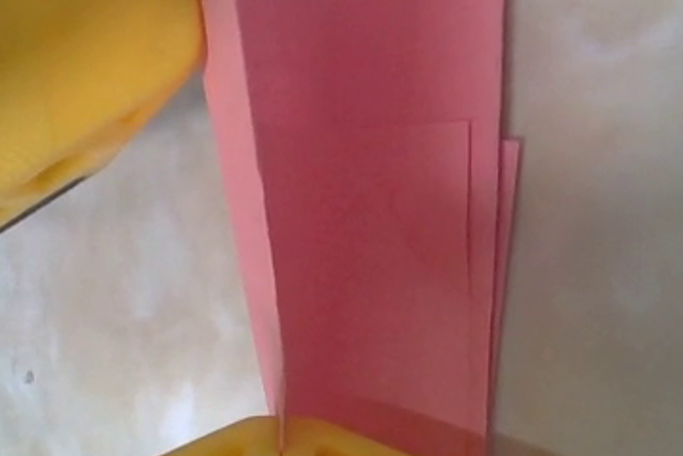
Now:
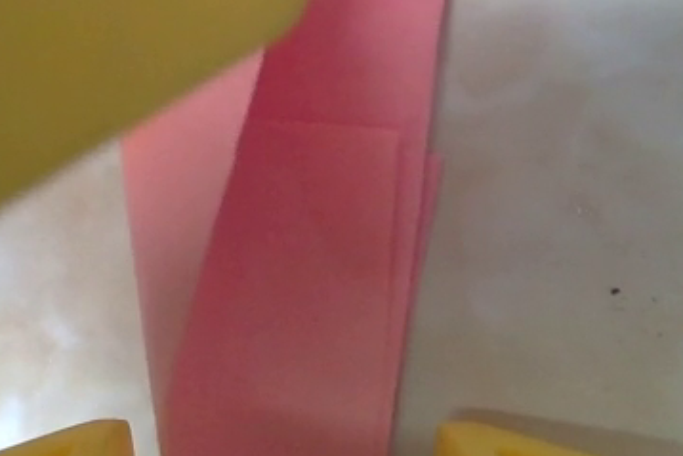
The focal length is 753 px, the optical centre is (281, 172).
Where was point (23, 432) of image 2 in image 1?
[193, 414]
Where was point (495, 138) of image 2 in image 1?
[617, 90]
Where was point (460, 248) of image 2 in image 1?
[583, 219]
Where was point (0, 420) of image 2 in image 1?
[177, 402]
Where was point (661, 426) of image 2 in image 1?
out of view
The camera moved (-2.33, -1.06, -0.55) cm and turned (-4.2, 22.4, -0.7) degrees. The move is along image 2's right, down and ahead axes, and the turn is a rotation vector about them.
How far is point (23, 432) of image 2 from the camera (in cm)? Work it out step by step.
In image 1: (193, 414)
Lens distortion: small
With the camera's turn undone = (193, 414) rotated by (4.2, -22.4, 0.7) degrees = (-135, 379)
Disparity in x = -135 - 23 = -158 px
Pixels from centre = -135 - 281 = -416 px
Depth = (focal length * move right - pixels from centre * move ahead) / disparity = (753 * (-2.33) - (-416) * (-0.55)) / (-158) = (-1754.49 - 228.8) / (-158) = -1983.29 / (-158) = 12.6 cm
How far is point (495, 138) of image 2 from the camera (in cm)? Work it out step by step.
In image 1: (617, 90)
Lens distortion: small
With the camera's turn undone = (617, 90) rotated by (4.2, -22.4, 0.7) degrees = (305, 45)
Disparity in x = 305 - 495 = -190 px
Pixels from centre = 305 - 281 = 24 px
Depth = (focal length * move right - pixels from centre * move ahead) / disparity = (753 * (-2.33) - 24 * (-0.55)) / (-190) = (-1754.49 - (-13.2)) / (-190) = -1741.29 / (-190) = 9.2 cm
